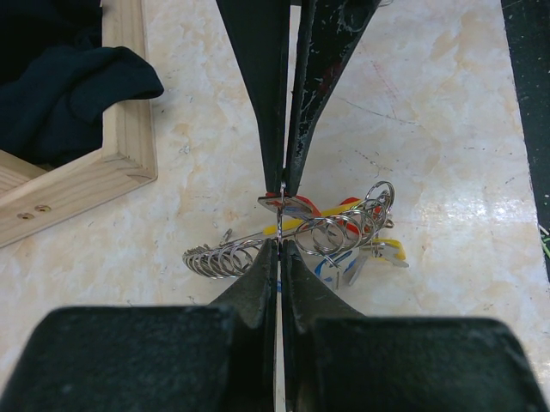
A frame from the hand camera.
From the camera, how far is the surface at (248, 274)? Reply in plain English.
10.4 centimeters.
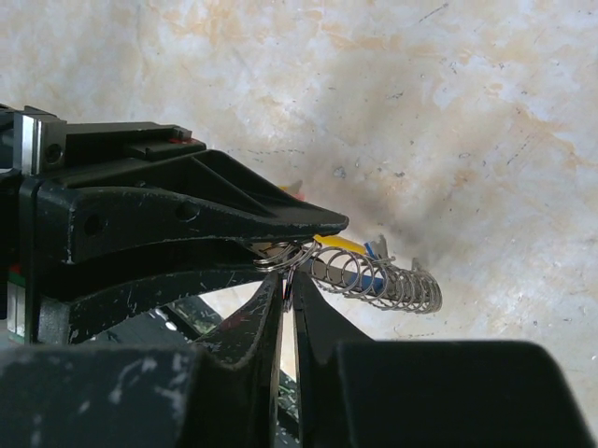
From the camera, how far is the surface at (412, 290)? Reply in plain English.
19.9 centimeters.
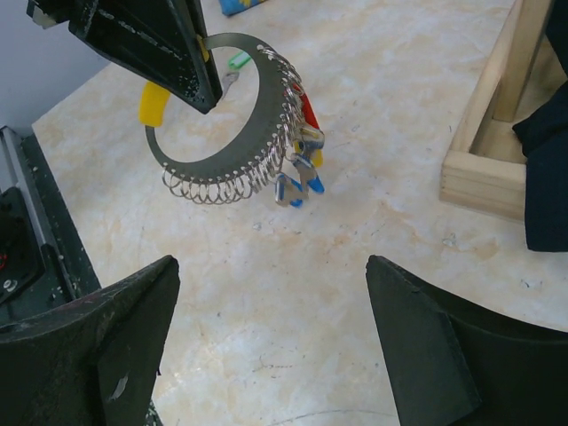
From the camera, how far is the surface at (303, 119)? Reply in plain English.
23.5 centimeters.
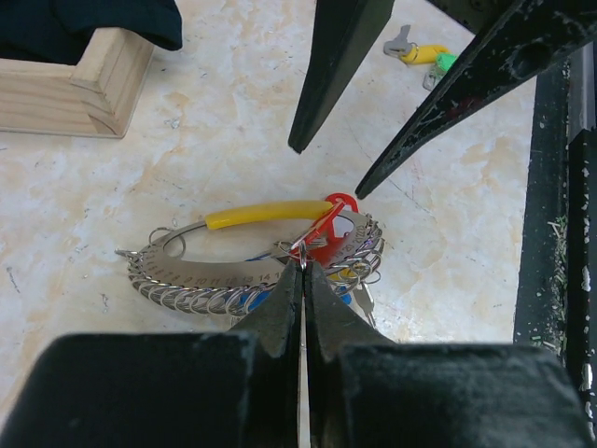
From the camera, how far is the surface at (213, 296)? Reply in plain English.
16.1 centimeters.
